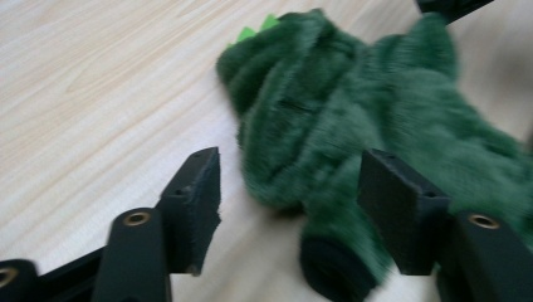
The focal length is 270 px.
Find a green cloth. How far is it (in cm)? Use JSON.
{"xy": [336, 97], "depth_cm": 15.5}
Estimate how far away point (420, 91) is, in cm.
14.6
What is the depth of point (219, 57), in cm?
19.1
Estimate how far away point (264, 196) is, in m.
0.15
